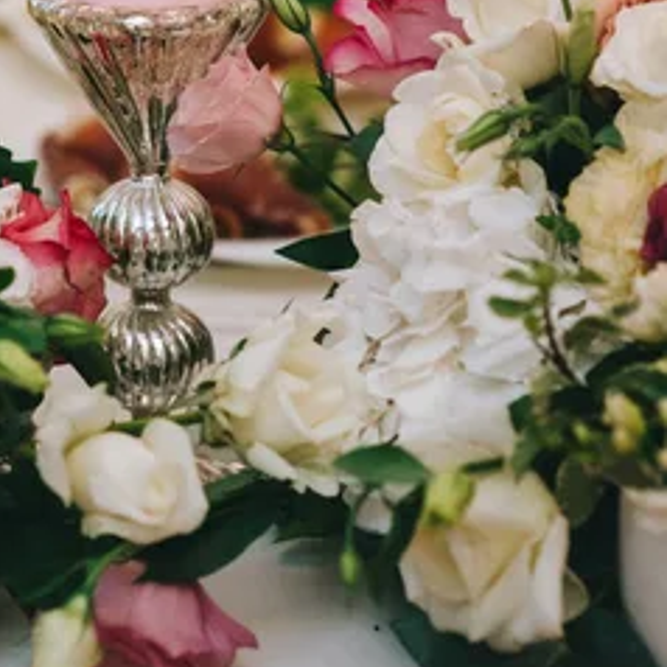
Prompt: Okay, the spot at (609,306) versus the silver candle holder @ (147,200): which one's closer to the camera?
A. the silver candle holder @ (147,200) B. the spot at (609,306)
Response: B

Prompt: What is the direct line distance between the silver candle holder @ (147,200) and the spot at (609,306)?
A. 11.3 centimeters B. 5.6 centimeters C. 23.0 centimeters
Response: C

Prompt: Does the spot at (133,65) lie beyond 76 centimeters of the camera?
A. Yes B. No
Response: A

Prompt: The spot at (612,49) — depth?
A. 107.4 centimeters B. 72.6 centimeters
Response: A

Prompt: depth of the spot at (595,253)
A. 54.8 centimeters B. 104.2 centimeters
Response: B

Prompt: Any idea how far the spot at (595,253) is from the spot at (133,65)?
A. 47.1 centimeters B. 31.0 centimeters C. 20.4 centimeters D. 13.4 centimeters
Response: C

